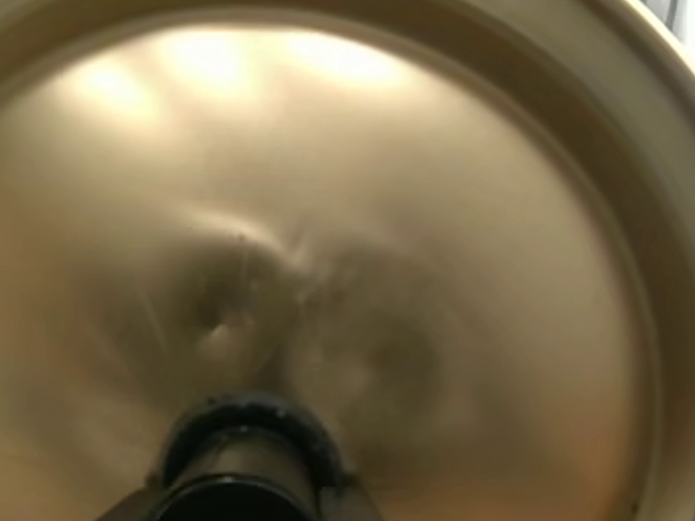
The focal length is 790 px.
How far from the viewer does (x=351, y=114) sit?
0.156 metres

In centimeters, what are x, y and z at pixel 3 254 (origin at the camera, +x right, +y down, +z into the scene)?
(-6.9, -0.1, 15.7)

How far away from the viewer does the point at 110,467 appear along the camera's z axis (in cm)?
16.0

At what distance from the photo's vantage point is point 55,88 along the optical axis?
0.508 ft

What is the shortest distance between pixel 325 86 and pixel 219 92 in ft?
0.067

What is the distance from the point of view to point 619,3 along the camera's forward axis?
0.142m

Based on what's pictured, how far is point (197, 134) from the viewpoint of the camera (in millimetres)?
155

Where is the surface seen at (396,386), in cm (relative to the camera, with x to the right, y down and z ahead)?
(1.0, 2.6, 16.0)

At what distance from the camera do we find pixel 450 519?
0.162 metres

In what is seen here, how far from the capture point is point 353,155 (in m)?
0.156

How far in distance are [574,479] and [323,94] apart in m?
0.094

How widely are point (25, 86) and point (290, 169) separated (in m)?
0.054

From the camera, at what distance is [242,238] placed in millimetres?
156

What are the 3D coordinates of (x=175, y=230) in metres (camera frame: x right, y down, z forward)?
(-0.034, -0.006, 0.156)

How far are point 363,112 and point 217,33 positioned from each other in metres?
0.032

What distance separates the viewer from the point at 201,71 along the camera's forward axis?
0.155 meters

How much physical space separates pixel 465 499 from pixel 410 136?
75mm
